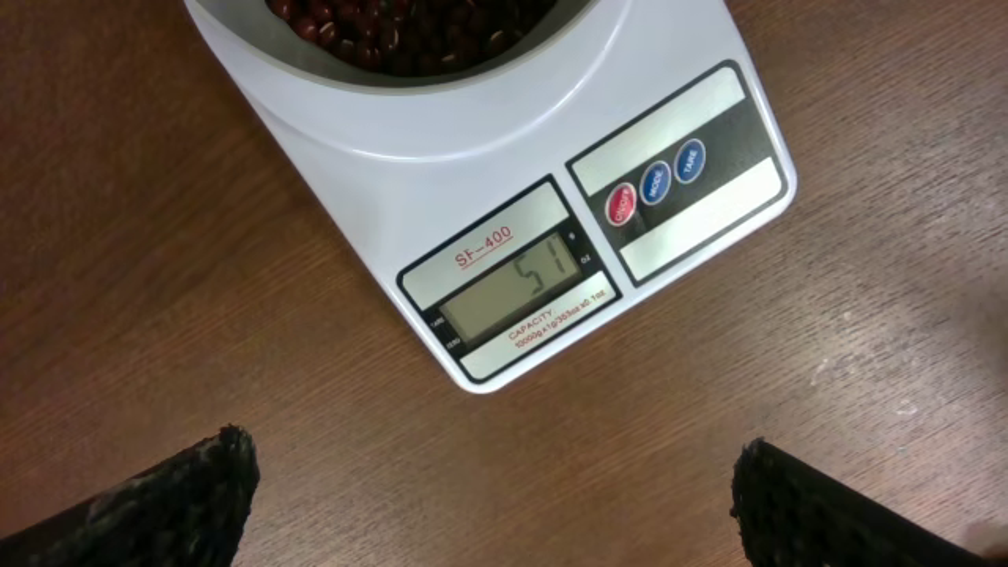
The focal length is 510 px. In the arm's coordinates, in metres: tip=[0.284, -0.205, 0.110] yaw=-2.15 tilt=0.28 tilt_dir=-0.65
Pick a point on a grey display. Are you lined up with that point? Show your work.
Grey display: pixel (528, 295)
Spot straight below the gripper: (497, 325)
Offset right in the picture ≈ 0.011 m
Offset up in the picture ≈ 0.012 m
Picture right, in the arm's axes = (cos(yaw), sin(yaw)) = (cos(-2.15), sin(-2.15)) = (-0.547, -0.837)
Picture up, in the arm's axes = (-sin(yaw), cos(yaw)) = (0.837, -0.547)
Move = offset right × picture right + offset up × picture up = 0.011 × (-0.547, -0.837) + 0.012 × (0.837, -0.547) = (0.004, -0.016) m
New position = tip + move = (0.284, -0.205) + (0.004, -0.016) = (0.288, -0.221) m
Length of the move = √(0.004² + (-0.016)²) = 0.016 m
Lined up (within 0.02 m)? 0.016 < 0.02, so yes
